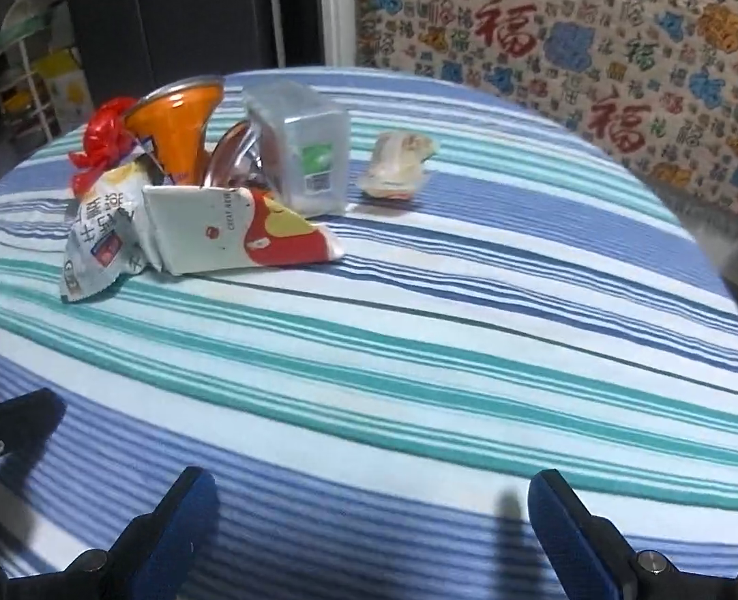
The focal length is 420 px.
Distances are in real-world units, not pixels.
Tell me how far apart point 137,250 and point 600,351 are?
0.215m

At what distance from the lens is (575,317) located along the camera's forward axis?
0.563ft

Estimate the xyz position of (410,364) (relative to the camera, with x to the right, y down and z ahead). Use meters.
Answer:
(0.015, 0.024, 0.153)

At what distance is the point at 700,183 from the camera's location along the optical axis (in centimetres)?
62.3

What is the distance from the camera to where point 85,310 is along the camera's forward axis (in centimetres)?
17.4

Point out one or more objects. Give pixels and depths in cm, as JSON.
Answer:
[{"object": "silver pouch", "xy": [98, 247], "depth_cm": 15.9}, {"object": "small beige wrapper", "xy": [397, 162], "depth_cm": 21.3}]

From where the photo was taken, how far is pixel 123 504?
0.366ft

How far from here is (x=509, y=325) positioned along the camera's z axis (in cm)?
16.7

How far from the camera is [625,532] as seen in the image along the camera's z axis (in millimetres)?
106

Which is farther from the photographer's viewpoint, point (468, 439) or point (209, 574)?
point (468, 439)

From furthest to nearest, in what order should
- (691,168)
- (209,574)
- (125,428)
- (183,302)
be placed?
1. (691,168)
2. (183,302)
3. (125,428)
4. (209,574)

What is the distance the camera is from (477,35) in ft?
2.171

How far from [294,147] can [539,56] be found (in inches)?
27.22

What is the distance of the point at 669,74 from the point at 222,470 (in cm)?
85.2

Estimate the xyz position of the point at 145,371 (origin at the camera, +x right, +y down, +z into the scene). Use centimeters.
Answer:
(-9.0, 2.6, 14.9)

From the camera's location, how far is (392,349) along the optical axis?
158 millimetres

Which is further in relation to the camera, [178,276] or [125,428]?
[178,276]

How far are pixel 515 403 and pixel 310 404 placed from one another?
7.4cm
